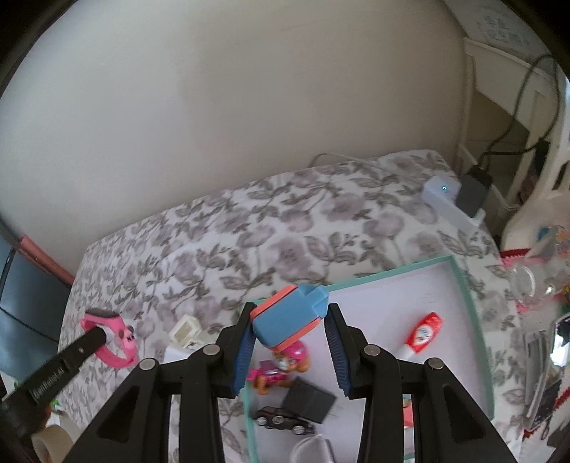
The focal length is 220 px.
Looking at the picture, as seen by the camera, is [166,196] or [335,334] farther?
[166,196]

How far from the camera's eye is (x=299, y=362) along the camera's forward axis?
0.726ft

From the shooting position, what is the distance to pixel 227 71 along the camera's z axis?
0.947ft

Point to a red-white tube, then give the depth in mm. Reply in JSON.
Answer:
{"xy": [423, 331], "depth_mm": 204}

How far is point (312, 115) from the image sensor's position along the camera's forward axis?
0.371m

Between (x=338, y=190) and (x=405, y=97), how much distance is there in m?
0.255

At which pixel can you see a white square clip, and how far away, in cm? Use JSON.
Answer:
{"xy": [185, 329], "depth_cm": 29.3}

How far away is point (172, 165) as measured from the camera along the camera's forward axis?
1.462 ft

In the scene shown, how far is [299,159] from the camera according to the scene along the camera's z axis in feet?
1.483

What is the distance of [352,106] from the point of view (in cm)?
34.8

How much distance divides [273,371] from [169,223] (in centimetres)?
44.2

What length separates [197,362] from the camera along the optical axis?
0.213 ft

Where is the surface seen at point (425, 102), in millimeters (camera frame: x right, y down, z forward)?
(287, -311, 313)

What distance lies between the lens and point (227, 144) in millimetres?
419

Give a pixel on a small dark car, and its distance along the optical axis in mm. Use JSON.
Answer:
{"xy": [281, 421], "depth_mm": 187}

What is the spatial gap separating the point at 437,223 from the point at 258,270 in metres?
0.298

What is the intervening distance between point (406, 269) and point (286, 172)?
31.7 centimetres

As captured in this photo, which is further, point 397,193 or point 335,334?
point 397,193

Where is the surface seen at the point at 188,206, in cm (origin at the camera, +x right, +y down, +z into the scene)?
(-25.1, -11.0, 49.8)

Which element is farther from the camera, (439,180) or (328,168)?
(328,168)
